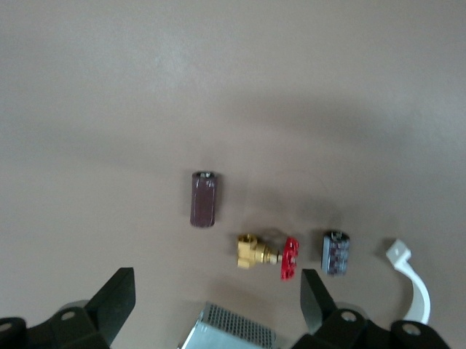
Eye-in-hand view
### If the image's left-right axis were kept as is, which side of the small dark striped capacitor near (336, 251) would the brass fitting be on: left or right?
left

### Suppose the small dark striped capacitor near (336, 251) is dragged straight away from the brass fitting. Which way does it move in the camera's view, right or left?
right

